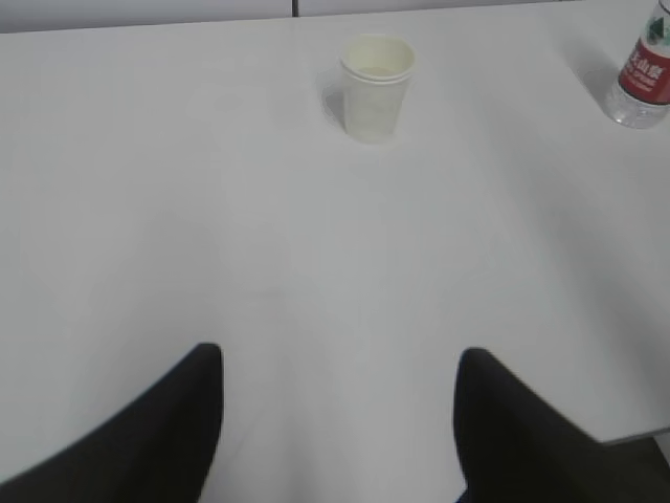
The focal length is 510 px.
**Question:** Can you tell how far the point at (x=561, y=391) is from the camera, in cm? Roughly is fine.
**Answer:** It's roughly 37cm from the lens.

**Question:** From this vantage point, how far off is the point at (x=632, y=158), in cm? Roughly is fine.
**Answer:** Approximately 53cm.

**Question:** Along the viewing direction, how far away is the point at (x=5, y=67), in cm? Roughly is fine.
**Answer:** Estimated at 59cm.

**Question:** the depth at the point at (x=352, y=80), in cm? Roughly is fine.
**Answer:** It's roughly 47cm from the lens.

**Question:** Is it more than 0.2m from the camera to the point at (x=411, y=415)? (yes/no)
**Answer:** Yes

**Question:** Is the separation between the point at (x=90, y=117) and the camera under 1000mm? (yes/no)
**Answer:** Yes

